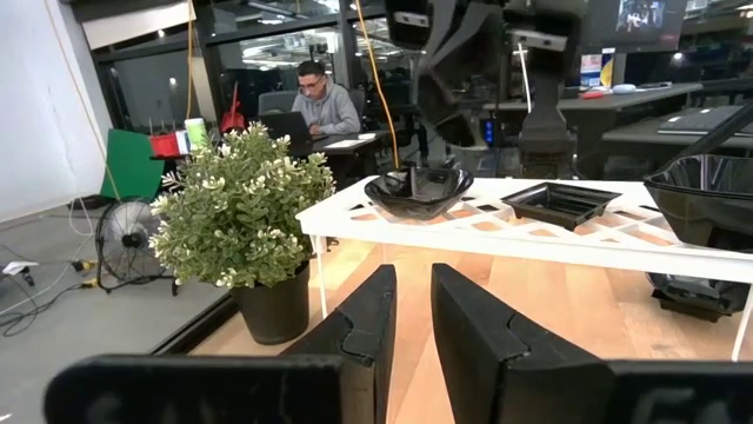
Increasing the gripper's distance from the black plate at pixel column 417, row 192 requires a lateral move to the left.
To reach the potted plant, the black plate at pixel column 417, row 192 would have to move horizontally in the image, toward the left.
